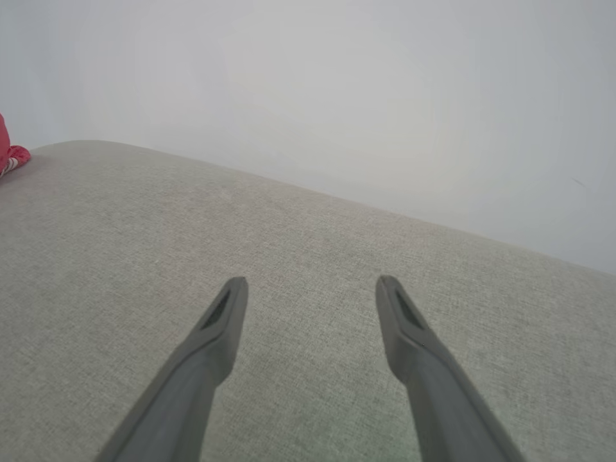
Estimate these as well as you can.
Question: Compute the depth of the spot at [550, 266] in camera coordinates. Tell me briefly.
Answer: The distance from the camera to the spot at [550, 266] is 27.6 cm.

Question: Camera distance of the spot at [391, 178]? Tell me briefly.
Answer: In this image, the depth of the spot at [391, 178] is roughly 47.8 cm.

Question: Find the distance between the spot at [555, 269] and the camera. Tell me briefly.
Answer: The camera sees the spot at [555, 269] at a depth of 27.2 cm.

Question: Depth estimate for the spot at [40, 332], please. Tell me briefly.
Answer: The camera is separated from the spot at [40, 332] by 18.6 cm.

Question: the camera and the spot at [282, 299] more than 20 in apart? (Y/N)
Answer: N.

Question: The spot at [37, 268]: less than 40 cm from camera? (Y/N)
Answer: Y.

